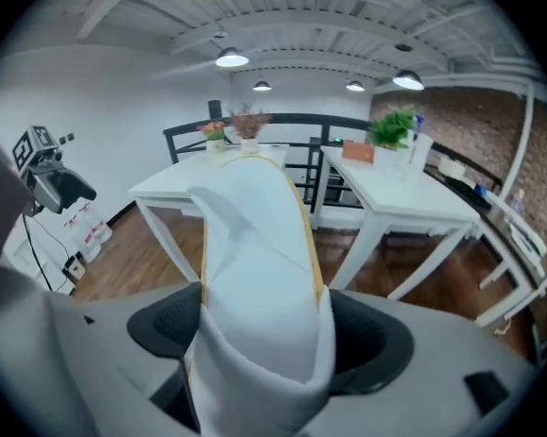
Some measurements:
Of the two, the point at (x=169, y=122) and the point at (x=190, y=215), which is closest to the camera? point at (x=190, y=215)
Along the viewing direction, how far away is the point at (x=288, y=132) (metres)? 5.12
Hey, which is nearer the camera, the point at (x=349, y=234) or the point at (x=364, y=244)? point at (x=364, y=244)
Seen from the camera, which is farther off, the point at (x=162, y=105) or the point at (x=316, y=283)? point at (x=162, y=105)
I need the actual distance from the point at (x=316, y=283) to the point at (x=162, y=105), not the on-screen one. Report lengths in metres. 3.71
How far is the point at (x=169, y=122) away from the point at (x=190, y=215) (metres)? 2.41
